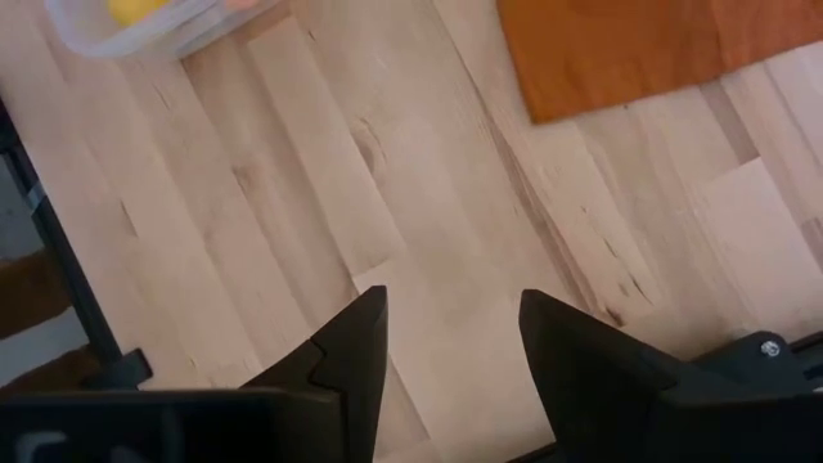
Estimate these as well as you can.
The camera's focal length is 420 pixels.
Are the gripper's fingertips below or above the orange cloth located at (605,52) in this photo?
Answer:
below
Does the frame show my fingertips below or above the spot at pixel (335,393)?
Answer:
above
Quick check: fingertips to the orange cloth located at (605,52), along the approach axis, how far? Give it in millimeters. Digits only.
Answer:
202
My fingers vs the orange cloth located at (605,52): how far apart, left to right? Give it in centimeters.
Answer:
11.9 to the right
